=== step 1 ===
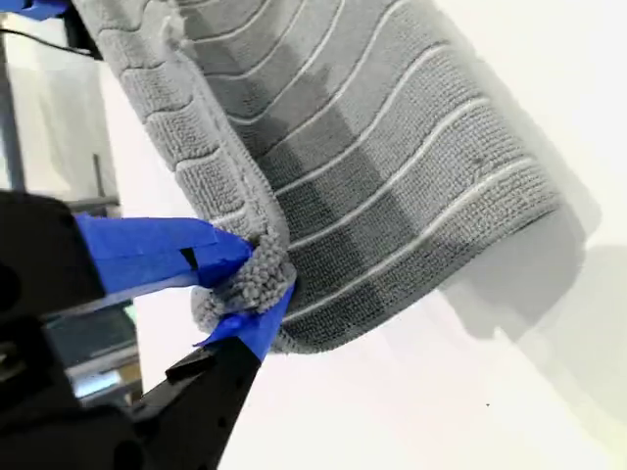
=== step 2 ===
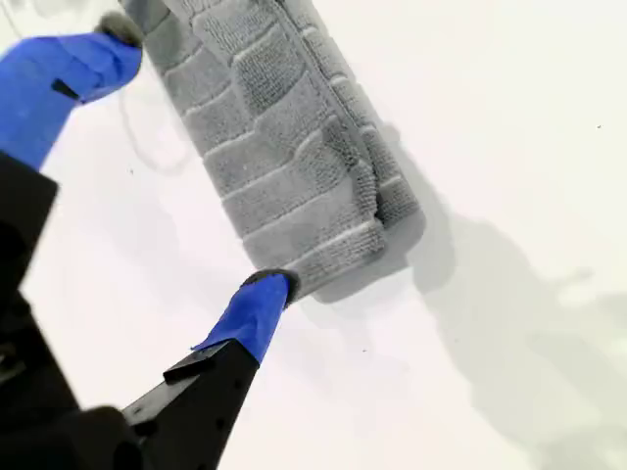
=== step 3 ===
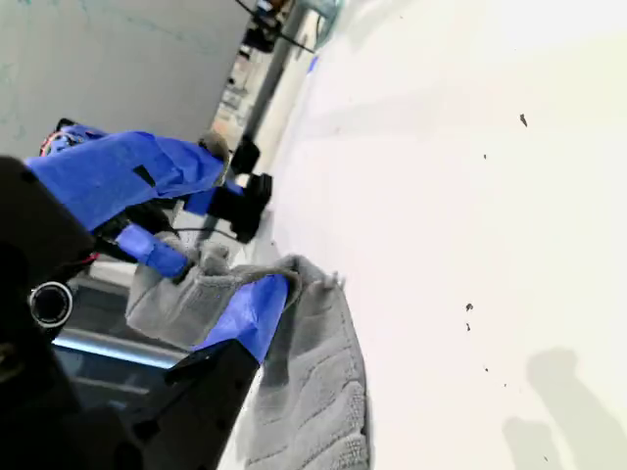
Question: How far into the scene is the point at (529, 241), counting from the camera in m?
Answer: 0.184 metres

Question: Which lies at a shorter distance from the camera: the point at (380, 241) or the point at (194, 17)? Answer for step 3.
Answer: the point at (380, 241)

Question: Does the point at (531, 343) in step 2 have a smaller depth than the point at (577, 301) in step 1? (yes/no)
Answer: no

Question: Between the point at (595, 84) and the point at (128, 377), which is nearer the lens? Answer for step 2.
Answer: the point at (595, 84)

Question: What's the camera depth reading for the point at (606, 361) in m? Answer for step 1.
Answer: 0.136 metres

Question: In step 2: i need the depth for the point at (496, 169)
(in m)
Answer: 0.167 metres

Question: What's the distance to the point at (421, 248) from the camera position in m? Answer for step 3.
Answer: 0.250 metres

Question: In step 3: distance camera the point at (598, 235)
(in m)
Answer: 0.157 metres

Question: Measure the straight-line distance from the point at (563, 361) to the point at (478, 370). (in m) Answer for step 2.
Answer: 0.031 metres

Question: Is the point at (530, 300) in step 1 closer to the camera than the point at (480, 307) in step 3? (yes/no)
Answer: yes

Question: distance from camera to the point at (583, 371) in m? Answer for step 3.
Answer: 0.144 metres

